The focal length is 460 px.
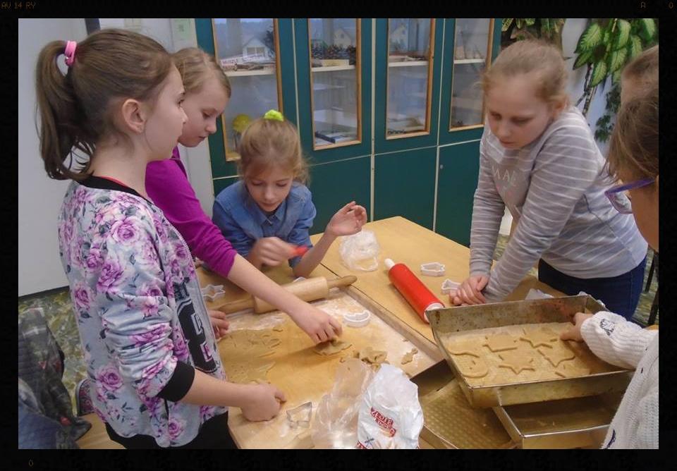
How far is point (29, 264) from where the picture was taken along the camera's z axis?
234cm

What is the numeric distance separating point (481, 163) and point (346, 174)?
1.11 m

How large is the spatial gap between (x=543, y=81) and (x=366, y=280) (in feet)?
1.93

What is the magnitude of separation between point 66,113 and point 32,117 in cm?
177

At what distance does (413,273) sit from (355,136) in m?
1.23

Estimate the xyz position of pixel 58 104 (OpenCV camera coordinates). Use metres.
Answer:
(-0.38, -0.18, 0.61)

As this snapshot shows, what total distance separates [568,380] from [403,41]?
192 centimetres

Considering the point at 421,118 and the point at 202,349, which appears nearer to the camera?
the point at 202,349

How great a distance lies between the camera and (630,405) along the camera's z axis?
58cm

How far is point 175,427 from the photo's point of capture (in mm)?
724

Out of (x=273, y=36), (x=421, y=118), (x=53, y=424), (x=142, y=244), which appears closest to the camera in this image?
(x=142, y=244)

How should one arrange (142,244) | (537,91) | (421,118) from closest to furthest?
(142,244) → (537,91) → (421,118)

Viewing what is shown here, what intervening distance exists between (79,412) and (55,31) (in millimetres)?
1435

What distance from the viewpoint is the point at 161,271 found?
621 millimetres

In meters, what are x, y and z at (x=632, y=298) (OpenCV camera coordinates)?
(0.71, 0.15, 1.10)

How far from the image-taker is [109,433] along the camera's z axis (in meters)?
0.78

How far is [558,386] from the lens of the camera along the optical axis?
68cm

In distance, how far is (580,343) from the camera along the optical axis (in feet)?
2.73

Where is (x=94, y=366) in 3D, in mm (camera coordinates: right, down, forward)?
(-367, 198, 687)

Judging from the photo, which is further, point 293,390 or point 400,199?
point 400,199

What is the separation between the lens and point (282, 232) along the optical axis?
1.27m

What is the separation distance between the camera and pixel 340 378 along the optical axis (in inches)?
29.5

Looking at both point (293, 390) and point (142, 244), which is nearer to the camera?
point (142, 244)
